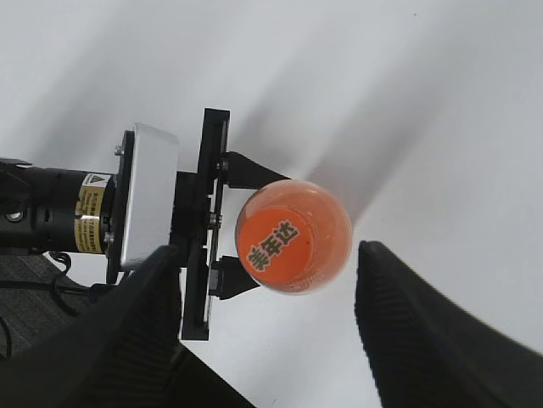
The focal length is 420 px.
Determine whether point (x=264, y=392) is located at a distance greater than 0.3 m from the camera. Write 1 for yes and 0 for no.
1

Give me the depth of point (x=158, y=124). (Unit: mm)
Around 444 mm.

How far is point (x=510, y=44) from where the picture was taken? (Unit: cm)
Around 38.3 cm.

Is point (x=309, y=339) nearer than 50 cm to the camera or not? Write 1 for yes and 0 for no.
1

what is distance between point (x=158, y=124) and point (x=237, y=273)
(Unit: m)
Around 0.218 m.

